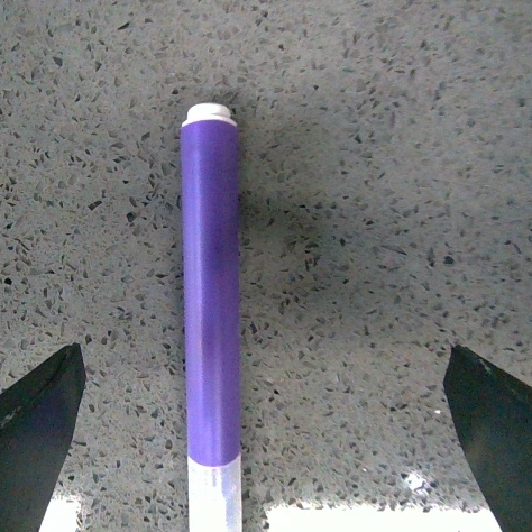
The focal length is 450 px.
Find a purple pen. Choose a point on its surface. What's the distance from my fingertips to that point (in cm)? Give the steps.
Where the fingertips would meet: pixel (259, 363), depth ≈ 10.2 cm
Purple pen: pixel (209, 133), depth ≈ 11.7 cm
Ahead = object depth − fingertip depth = 11.7 − 10.2 = 1.5 cm
Right of the fingertips ≈ -1.2 cm
Down from the fingertips ≈ -5.7 cm
Distance = √(ahead² + right² + down²) = √(1.5² + (-1.2)² + (-5.7)²) = 6.0 cm
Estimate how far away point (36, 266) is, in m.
0.131
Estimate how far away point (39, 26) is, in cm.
13.0
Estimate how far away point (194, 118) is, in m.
0.118
